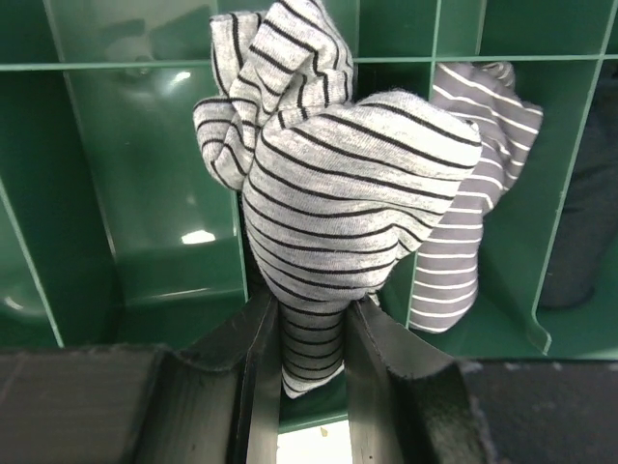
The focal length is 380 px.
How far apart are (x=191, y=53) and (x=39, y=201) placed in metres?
0.08

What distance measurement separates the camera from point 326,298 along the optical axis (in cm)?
10.8

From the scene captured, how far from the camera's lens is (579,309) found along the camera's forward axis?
177mm

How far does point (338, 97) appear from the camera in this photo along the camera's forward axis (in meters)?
0.10

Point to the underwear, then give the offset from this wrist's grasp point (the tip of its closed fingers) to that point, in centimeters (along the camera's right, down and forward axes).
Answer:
(338, 185), offset (0.7, -3.1, -5.4)

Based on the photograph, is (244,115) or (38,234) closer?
(244,115)

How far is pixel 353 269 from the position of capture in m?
0.10

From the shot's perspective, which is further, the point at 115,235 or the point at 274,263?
the point at 115,235

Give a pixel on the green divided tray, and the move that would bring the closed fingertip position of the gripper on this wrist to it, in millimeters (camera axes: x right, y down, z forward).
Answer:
(146, 174), offset (-73, -45, 15)

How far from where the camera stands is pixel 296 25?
87 mm

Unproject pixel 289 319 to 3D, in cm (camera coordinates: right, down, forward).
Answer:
(-0.8, 2.4, 11.3)

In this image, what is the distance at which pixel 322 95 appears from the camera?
0.306ft

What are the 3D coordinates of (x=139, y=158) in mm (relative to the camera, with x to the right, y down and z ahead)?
(-75, -34, 161)

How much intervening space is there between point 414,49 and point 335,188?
0.07 metres

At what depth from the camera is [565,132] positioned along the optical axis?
142mm

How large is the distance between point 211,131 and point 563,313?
0.575 ft

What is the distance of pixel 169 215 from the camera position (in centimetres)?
17.4

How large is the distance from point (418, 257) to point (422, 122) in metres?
0.08
